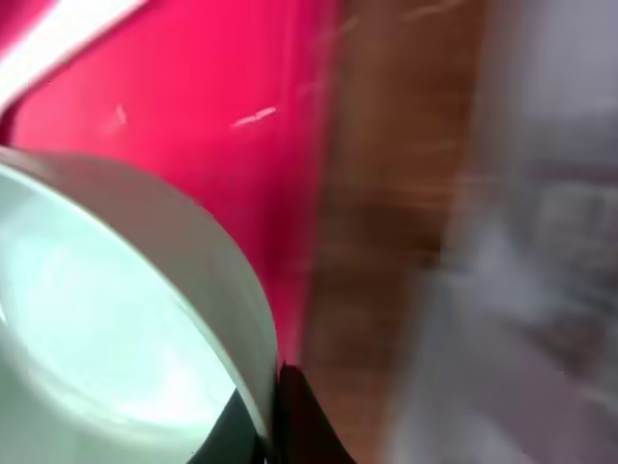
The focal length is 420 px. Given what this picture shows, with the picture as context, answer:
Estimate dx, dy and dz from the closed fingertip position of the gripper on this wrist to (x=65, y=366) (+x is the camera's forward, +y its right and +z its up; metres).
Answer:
(0.027, -0.066, -0.007)

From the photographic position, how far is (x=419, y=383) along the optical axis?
8.49 inches

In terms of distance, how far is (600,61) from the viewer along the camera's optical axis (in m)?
0.188

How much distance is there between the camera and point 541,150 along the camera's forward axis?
0.194 metres

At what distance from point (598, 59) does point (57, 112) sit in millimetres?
228

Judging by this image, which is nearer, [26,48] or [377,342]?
[26,48]

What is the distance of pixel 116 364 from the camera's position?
0.396 ft

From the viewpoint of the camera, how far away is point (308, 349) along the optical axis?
0.665ft

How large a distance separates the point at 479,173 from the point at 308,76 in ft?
0.287

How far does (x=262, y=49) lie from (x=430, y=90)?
7.3 cm

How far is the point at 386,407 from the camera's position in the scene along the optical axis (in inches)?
8.52

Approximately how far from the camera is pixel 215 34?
16.3cm

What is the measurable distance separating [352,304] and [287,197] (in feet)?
0.197

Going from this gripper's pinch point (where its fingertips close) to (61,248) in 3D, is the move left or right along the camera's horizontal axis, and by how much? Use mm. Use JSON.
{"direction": "left", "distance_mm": 60}

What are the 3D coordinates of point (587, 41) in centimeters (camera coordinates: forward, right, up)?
(18.5, 11.7, 8.0)

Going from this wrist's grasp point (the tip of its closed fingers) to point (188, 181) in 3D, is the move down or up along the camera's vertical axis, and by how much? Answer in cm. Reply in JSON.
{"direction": "up", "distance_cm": 5.6}

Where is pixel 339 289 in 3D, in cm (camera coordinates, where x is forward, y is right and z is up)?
(19.8, 1.4, -2.7)

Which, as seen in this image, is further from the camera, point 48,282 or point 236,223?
point 236,223

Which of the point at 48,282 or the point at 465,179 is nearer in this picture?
the point at 48,282

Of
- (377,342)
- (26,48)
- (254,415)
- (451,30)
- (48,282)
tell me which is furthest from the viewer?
(377,342)

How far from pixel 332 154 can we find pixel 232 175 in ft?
0.145

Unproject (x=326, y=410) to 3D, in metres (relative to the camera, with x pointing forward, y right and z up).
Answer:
(0.212, 0.008, -0.090)

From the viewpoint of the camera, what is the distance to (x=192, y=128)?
0.559 ft

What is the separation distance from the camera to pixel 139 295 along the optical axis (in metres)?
0.113

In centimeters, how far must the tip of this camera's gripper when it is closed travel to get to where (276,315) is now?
10.0

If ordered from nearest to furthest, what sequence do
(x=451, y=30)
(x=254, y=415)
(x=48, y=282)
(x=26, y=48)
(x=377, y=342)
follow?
(x=254, y=415) < (x=48, y=282) < (x=26, y=48) < (x=451, y=30) < (x=377, y=342)

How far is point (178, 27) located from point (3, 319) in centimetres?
12.2
